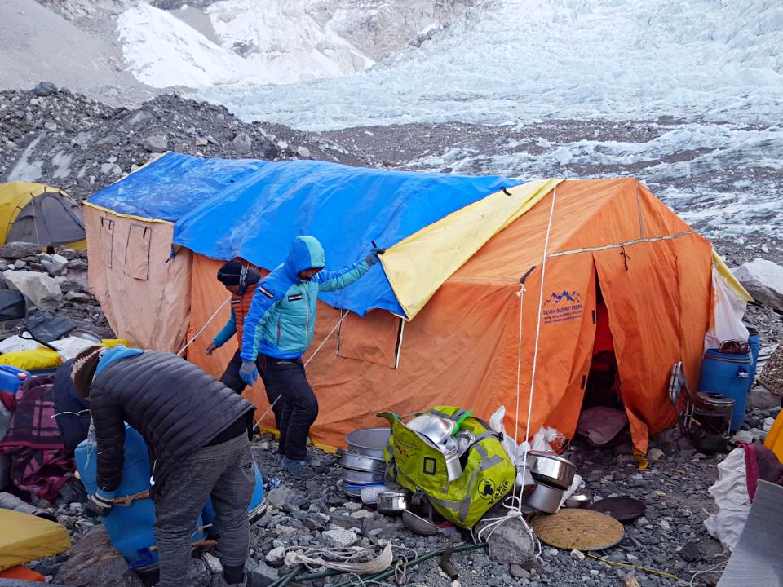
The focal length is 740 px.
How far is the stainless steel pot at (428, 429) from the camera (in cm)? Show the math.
Opposite edges: (414, 417), (449, 438)
True span ~ 26.9 cm
Span in the image = sqrt((449 - 414)**2 + (438 - 417)**2) = 41 px
Distance = focal length * true span / span in the image = 740 * 26.9 / 41 = 485.5 cm
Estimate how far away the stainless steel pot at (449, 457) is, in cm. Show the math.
Opposite edges: (446, 441), (457, 478)
True span ~ 25.1 cm
Span in the image = sqrt((457 - 446)**2 + (478 - 441)**2) = 39 px
Distance = focal length * true span / span in the image = 740 * 25.1 / 39 = 476.3 cm
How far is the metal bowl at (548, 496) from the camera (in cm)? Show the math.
Opposite edges: (527, 495), (561, 505)
True span ~ 24.2 cm
Span in the image = sqrt((561 - 527)**2 + (505 - 495)**2) = 35 px
Distance = focal length * true span / span in the image = 740 * 24.2 / 35 = 511.7 cm
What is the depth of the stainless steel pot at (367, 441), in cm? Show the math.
Opposite edges: (344, 440), (388, 440)
True span ~ 34.0 cm
Span in the image = 388 - 344 = 44 px
Distance = focal length * true span / span in the image = 740 * 34.0 / 44 = 571.8 cm
